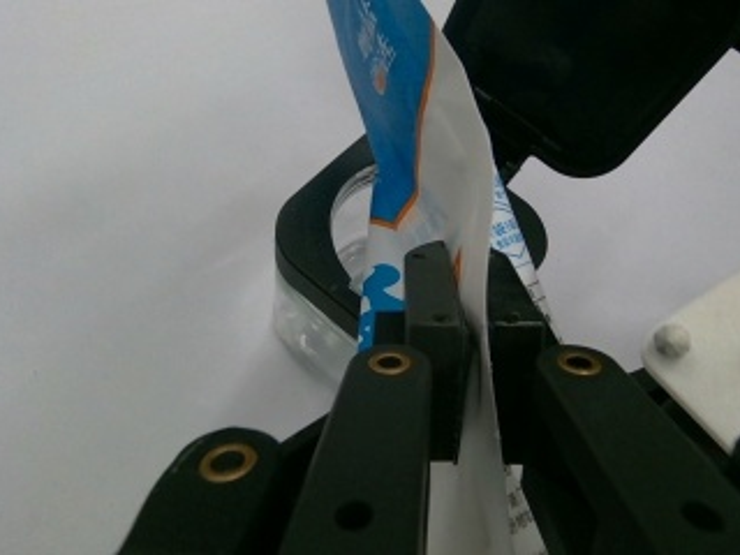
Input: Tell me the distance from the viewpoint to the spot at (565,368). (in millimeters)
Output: The camera sees the spot at (565,368) at a depth of 69 mm.
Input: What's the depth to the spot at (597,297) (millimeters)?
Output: Relative to the camera, the spot at (597,297) sits at a depth of 258 mm.
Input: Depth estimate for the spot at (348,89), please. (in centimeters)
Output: The spot at (348,89) is at a depth of 28.9 cm.
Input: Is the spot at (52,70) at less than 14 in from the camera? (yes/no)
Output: Yes.
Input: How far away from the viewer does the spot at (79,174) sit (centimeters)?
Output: The spot at (79,174) is at a depth of 23.5 cm.
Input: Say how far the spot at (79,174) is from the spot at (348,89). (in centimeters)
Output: From the spot at (79,174) to the spot at (348,89) it is 14.4 cm.
